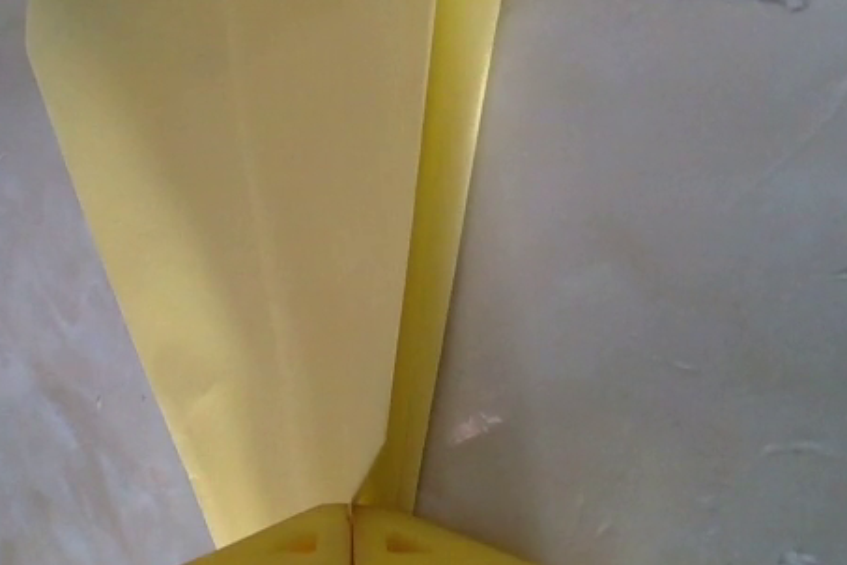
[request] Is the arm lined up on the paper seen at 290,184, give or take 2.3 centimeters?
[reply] no
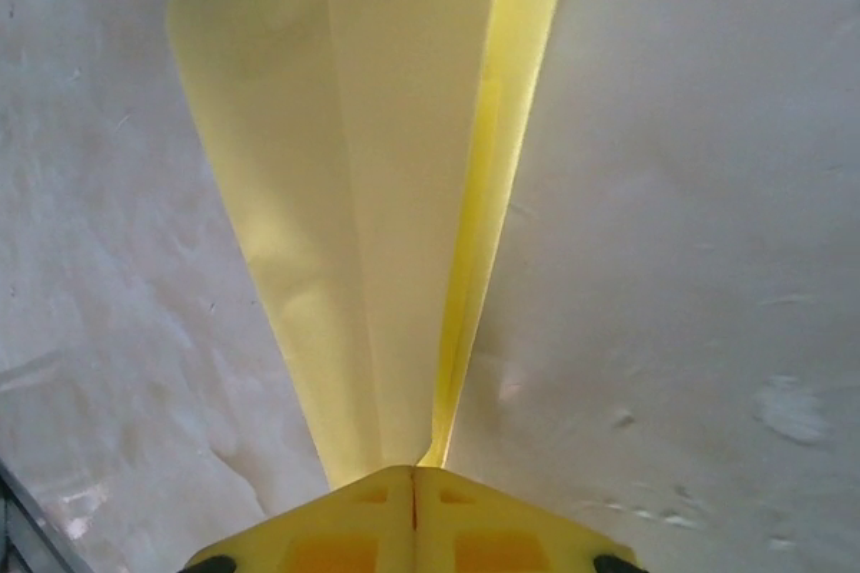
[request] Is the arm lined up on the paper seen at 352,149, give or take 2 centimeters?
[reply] no
